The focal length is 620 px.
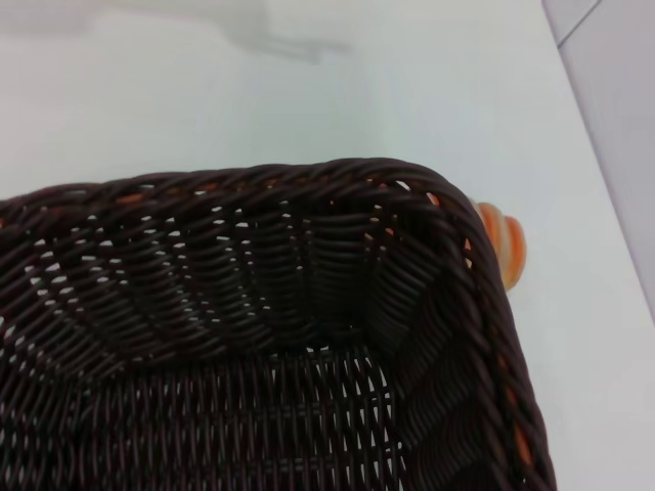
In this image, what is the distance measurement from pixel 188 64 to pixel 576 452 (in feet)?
1.218

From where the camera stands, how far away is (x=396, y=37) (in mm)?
511

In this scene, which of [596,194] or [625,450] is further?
[596,194]

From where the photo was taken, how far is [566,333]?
1.374 ft

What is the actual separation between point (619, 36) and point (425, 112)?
0.162 m

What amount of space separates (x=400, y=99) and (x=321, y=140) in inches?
3.19

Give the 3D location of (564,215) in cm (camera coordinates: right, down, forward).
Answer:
(17.8, -2.5, 48.3)

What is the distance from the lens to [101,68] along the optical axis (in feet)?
1.436

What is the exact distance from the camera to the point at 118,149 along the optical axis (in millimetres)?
412

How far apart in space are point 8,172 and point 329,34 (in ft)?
0.835

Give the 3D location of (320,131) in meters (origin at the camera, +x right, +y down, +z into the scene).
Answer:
(-0.010, -0.084, 0.449)

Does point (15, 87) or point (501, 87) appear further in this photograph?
point (501, 87)

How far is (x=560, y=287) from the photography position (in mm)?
440

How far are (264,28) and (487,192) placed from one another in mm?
214

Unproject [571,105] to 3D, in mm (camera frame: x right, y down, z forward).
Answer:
(207, -123, 545)

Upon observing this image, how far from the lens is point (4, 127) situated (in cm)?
39.1

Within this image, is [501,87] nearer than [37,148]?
No

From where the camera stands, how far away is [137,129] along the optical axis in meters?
0.425

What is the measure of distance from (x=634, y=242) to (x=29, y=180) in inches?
16.67

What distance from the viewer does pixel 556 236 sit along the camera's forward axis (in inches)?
18.39

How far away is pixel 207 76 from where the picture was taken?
0.458m
